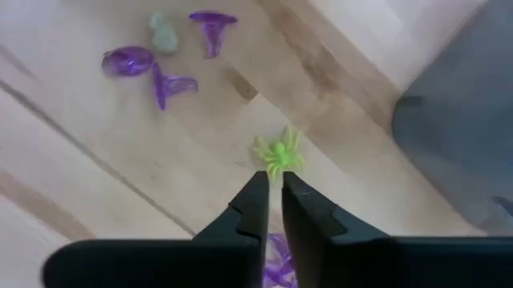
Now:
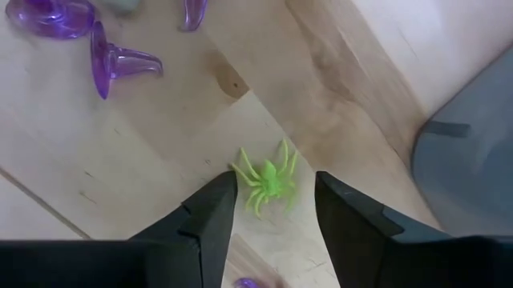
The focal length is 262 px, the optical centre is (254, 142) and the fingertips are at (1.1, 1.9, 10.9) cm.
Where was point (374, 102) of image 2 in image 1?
[355, 88]
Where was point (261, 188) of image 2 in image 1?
[276, 162]
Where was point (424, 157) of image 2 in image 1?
[400, 123]
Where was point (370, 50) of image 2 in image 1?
[346, 50]
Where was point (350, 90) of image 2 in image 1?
[335, 82]
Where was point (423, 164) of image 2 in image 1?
[402, 130]
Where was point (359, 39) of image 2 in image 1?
[336, 44]
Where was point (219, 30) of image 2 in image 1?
[232, 53]
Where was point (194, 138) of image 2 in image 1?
[224, 131]
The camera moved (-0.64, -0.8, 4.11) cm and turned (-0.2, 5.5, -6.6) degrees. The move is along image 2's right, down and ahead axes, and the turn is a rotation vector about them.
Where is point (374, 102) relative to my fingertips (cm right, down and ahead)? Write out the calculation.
In image 1: (355, 88)
Lens distortion: small
Without the rotation = (355, 88) rotated by (0.2, -5.5, 6.6) degrees = (332, 99)
Disparity in x = 332 − 374 = -42 px
Pixels from centre = 332 − 254 = 78 px
Depth = (focal length × move right − pixels from centre × move ahead) / disparity = (262 × (-0.64) − 78 × 4.11) / (-42) = (-167.68 − 320.58) / (-42) = -488.26 / (-42) = 11.6 cm
Right of the camera = (x − centre x) × depth / focal length = (374 − 254) × 11.6 / 262 = 5.3 cm
Down from the camera = (y − centre y) × depth / focal length = (102 − 142) × 11.6 / 262 = -1.8 cm
From the fingertips = (right, down, depth) − fingertips = (5.3, -1.8, 11.6) − (1.1, 1.9, 10.9) = (4.2, -3.7, 0.7) cm
Is that point where the fingertips would close? no
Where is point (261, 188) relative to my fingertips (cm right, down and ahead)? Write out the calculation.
In image 1: (276, 162)
Lens distortion: small
Without the rotation = (276, 162) rotated by (0.2, -5.5, 6.6) degrees = (248, 162)
Disparity in y = 162 − 188 = -26 px
Pixels from centre = 162 − 142 = 20 px
Depth = (focal length × move down − pixels from centre × move ahead) / disparity = (262 × (-0.8) − 20 × 4.11) / (-26) = (-209.6 − 82.2) / (-26) = -291.8 / (-26) = 11.2 cm
Right of the camera = (x − centre x) × depth / focal length = (261 − 254) × 11.2 / 262 = 0.3 cm
Down from the camera = (y − centre y) × depth / focal length = (188 − 142) × 11.2 / 262 = 2.0 cm
From the fingertips = (right, down, depth) − fingertips = (0.3, 2.0, 11.2) − (1.1, 1.9, 10.9) = (-0.8, 0.1, 0.3) cm
Is that point where the fingertips would close? yes
